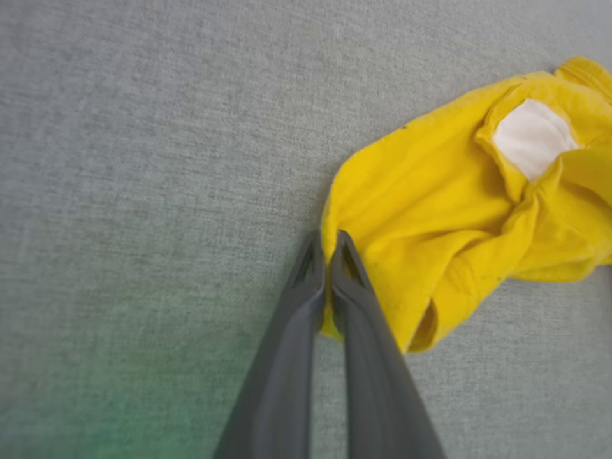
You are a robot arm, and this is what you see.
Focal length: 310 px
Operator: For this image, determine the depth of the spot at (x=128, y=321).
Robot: 8.4 centimeters.
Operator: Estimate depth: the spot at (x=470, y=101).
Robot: 12.6 centimeters or so.
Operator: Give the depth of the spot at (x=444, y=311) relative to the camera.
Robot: Estimated at 9.3 centimeters.
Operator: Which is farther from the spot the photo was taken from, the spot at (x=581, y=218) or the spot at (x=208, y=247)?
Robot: the spot at (x=581, y=218)
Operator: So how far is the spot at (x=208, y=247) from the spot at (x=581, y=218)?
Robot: The distance is about 14.3 centimeters.
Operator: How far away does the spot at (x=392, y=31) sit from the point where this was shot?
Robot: Depth: 12.9 centimeters.
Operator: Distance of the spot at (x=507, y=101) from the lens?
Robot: Around 13.0 centimeters.
